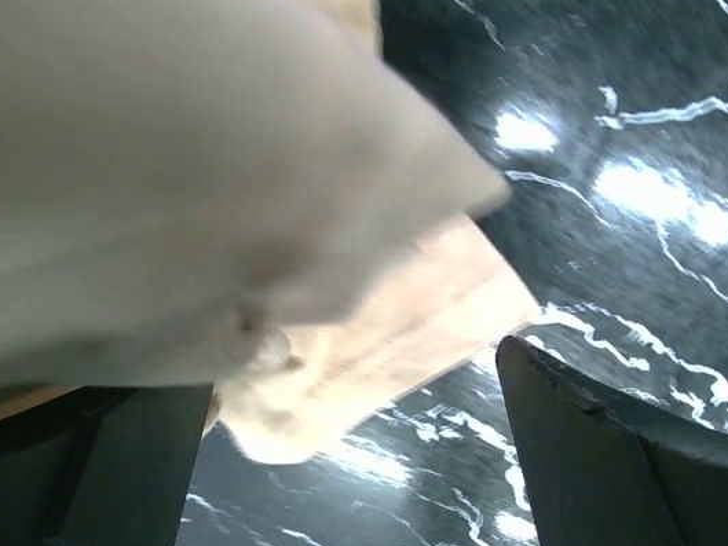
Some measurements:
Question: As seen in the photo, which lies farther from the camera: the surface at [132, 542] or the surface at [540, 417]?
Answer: The surface at [540, 417]

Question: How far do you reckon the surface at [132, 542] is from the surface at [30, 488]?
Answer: Approximately 3.7 cm

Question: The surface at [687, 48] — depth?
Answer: Approximately 16.0 cm

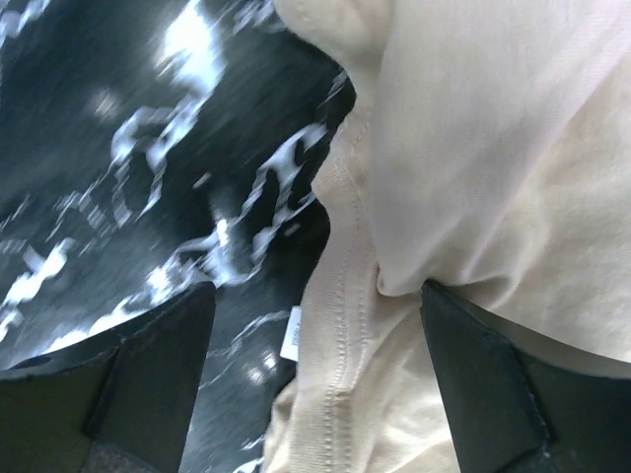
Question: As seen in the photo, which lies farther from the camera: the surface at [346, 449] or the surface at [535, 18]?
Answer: The surface at [346, 449]

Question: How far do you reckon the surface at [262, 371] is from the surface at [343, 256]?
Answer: Approximately 7.5 cm

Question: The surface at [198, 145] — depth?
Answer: Approximately 14.1 cm

